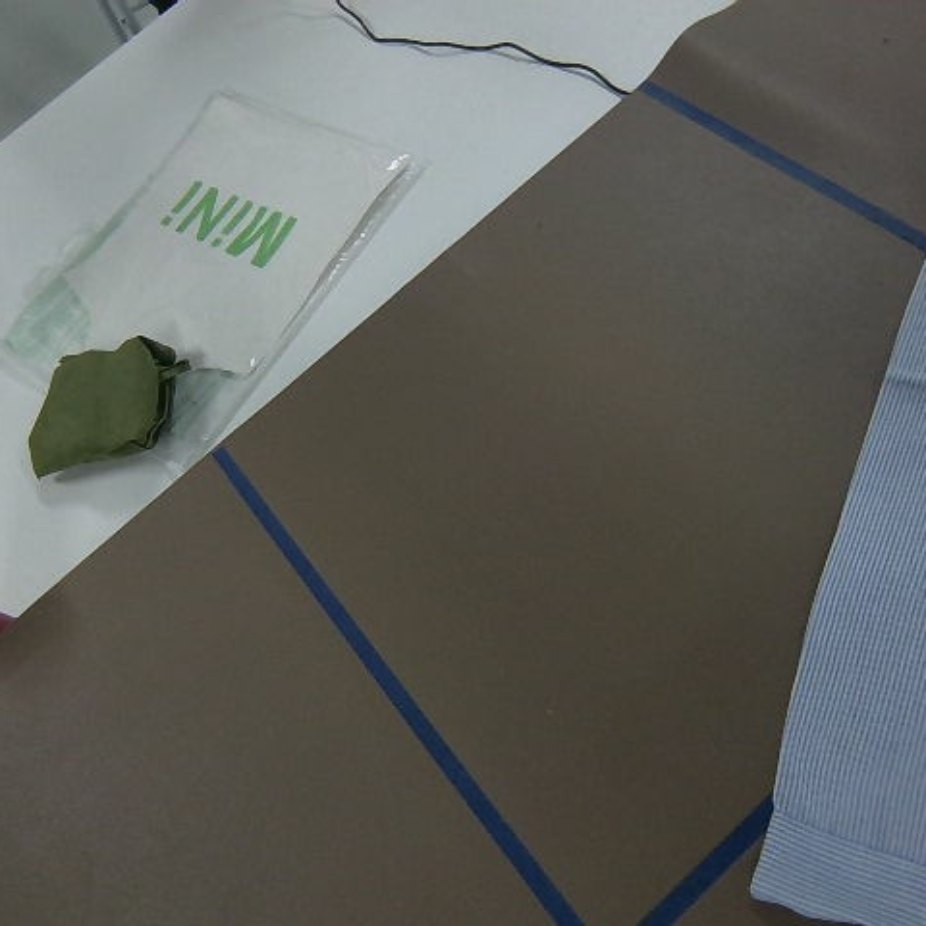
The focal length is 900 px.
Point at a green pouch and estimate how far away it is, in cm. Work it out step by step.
Pixel: (97, 406)
Endpoints: (35, 423), (176, 383)
Apparent size = √((176 − 35)² + (423 − 383)²) = 147 px
Physical size ≈ 12.3 cm
Depth = focal length × physical size ÷ apparent size = 900 × 12.3 ÷ 147 = 75.3 cm
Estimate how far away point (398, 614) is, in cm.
51.6
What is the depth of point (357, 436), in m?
0.581
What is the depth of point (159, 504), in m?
0.601
